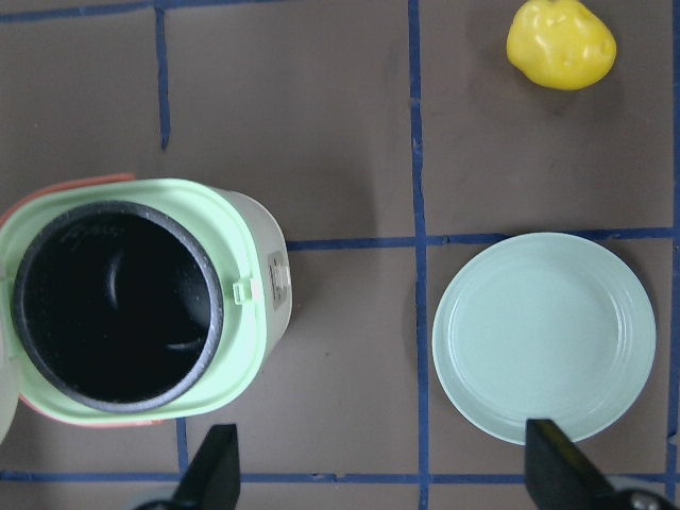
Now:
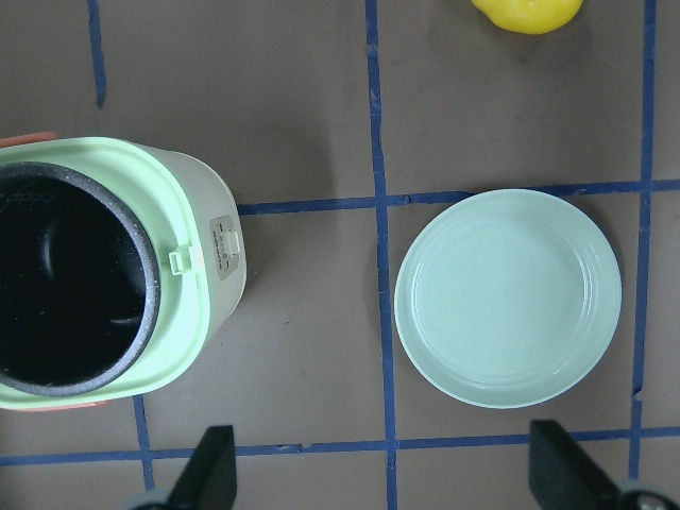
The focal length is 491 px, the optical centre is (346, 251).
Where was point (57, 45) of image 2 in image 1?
[130, 93]
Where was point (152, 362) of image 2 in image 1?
[208, 386]
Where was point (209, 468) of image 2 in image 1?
on the gripper
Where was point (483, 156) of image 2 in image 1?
[519, 201]
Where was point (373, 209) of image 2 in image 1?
[413, 249]
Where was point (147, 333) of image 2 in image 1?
[208, 357]
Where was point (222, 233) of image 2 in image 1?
[276, 267]
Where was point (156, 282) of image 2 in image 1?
[220, 310]
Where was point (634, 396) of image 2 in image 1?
[669, 440]
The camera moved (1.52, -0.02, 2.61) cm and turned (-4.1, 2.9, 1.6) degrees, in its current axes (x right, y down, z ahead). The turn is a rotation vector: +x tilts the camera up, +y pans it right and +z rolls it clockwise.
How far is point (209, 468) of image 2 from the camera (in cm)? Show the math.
In image 1: it moves with the camera, so can't triangulate
Depth by eye: about 12.1 cm
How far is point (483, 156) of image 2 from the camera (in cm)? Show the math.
In image 1: (519, 201)
Lens distortion: small
Corrected for the turn = (519, 201) rotated by (4.1, -2.9, -1.6) degrees = (491, 162)
Shift in x = 491 - 483 = 8 px, too small to triangulate
Depth by eye: about 44.4 cm
